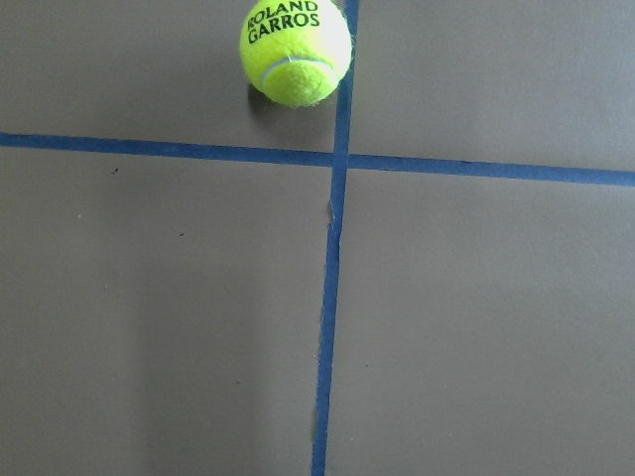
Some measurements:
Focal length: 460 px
**What is the depth value of the surface at [581, 38]?**
~31.8 cm

**Q: distance between the surface at [444, 47] and the surface at [581, 38]?**
~9.6 cm

**If you stretched a string from the surface at [241, 20] straight to the surface at [572, 126], how long would it be?**
~24.4 cm

**Estimate the distance from the camera to the surface at [444, 47].**
~31.9 cm

**Camera distance of the surface at [252, 206]?**
~32.8 cm

**depth from camera for the surface at [572, 126]**
~32.2 cm

**Roughly how far is the surface at [186, 203] from the surface at [331, 190] in the actual scene?**
~10.5 cm

**Need depth of the surface at [241, 20] from the camera.**
~32.0 cm

